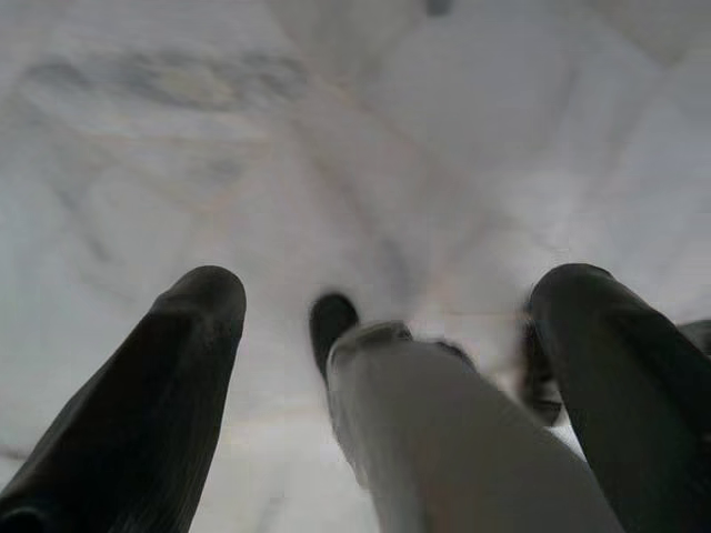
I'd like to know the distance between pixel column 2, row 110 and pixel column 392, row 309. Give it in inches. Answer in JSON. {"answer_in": 22.2}
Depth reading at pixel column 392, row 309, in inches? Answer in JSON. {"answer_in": 24.0}
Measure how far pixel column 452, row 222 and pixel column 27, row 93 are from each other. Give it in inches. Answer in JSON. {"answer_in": 22.7}
